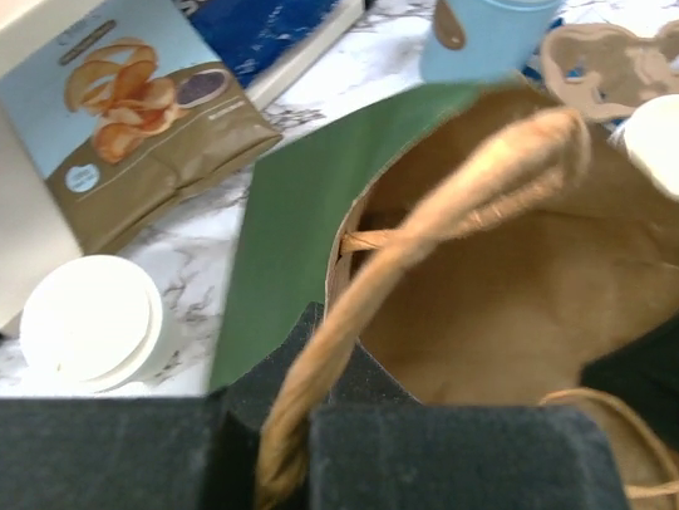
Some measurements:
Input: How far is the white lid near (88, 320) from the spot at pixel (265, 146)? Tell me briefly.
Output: roughly 20.5 cm
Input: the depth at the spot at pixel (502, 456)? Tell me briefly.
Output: It's 3.1 cm away.
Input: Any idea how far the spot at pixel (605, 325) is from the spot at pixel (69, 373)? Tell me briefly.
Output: Just about 29.8 cm.
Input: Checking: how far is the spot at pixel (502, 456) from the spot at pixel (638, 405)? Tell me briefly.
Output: Roughly 22.2 cm.
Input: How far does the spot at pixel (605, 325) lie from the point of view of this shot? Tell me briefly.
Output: 21.8 cm from the camera.
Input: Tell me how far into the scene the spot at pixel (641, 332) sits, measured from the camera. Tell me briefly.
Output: Close to 20.7 cm.
